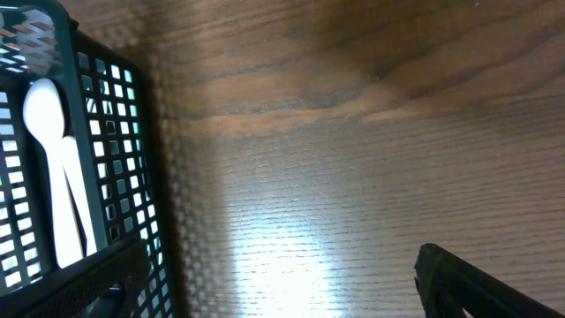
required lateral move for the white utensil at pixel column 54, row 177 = left
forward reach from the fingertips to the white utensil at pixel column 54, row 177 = 5.2 inches
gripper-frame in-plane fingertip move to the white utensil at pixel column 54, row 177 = 7.3 inches to the left; 1.6 inches down
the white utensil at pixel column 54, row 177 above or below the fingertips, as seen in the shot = above
